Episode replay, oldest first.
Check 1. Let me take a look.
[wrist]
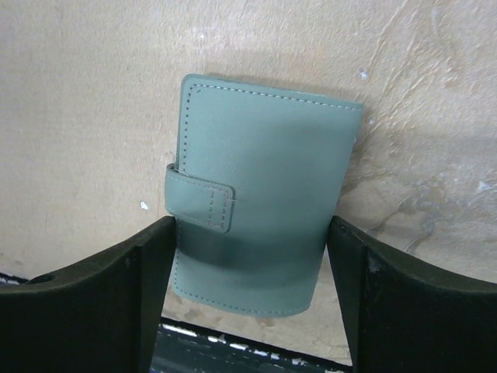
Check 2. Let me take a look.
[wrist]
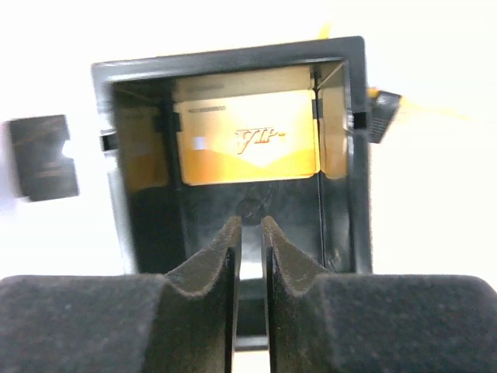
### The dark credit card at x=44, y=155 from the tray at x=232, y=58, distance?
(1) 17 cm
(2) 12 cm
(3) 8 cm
(1) 17 cm

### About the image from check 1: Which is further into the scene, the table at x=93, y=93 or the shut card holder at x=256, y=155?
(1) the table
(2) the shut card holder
(1) the table

